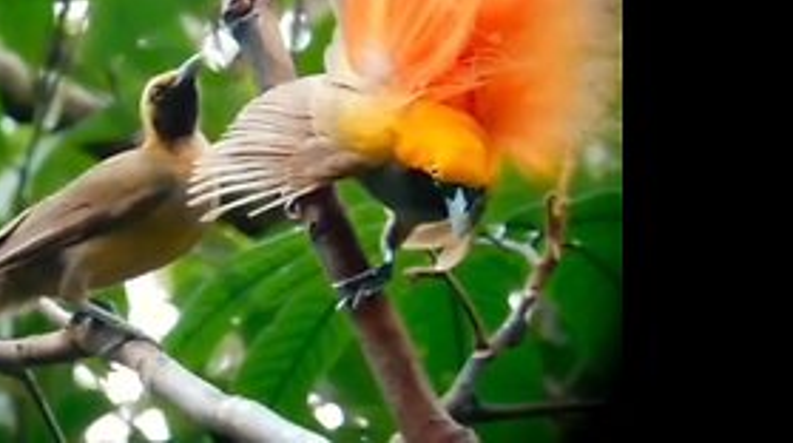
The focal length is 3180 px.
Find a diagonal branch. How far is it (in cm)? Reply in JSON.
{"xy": [518, 313], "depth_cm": 217.1}
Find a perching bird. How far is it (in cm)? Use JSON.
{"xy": [433, 1], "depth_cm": 217.3}
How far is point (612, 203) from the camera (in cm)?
218.7
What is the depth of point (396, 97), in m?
2.162
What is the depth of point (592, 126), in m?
2.183
